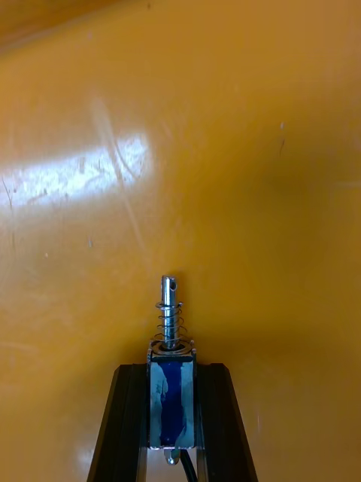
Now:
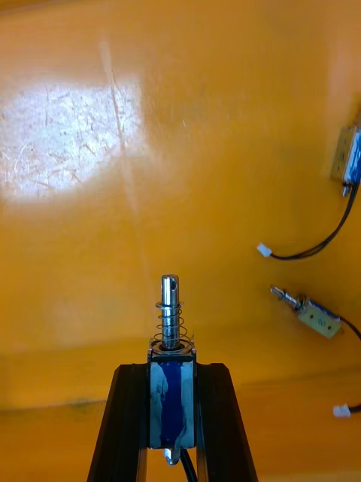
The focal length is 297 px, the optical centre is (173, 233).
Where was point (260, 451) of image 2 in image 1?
out of view
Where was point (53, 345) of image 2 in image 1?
out of view
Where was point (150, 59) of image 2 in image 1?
[180, 112]
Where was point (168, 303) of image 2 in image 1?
moved
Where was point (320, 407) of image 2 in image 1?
out of view
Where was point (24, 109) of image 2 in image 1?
out of view
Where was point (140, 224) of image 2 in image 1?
hidden
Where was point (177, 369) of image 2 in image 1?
moved
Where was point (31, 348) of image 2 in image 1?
out of view
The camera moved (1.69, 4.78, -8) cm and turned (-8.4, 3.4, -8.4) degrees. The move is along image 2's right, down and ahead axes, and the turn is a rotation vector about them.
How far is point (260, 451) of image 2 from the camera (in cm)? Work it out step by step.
In image 1: out of view, so can't triangulate
Depth by eye ≈ 17.9 cm
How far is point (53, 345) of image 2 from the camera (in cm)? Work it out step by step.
In image 1: out of view, so can't triangulate
Depth by eye ≈ 22.1 cm
